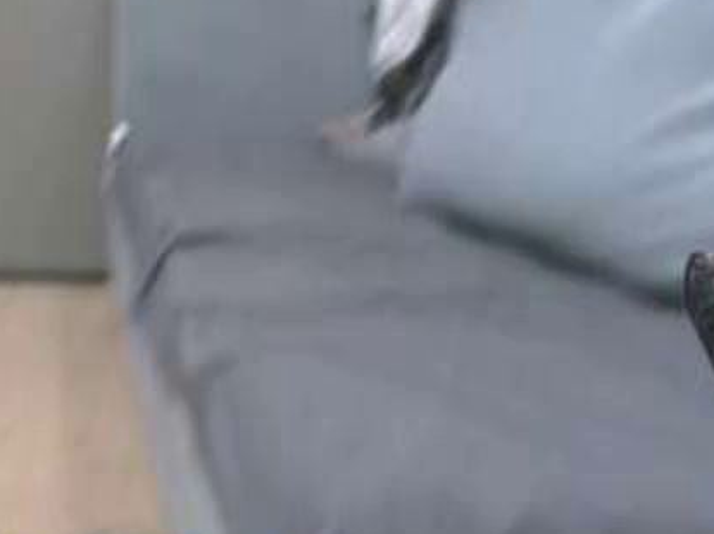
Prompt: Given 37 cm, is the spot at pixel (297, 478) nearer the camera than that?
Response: no

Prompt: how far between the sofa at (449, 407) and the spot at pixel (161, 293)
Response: 27.5 cm

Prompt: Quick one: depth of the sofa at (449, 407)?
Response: 58.4 cm

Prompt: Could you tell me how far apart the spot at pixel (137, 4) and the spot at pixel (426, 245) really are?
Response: 82.5 cm

